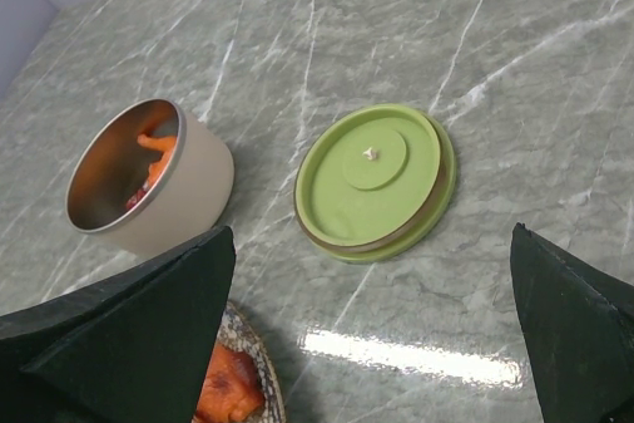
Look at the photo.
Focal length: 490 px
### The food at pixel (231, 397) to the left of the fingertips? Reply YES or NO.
YES

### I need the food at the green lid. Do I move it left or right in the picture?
right

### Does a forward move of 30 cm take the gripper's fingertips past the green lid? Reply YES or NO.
YES

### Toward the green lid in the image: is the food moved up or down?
up

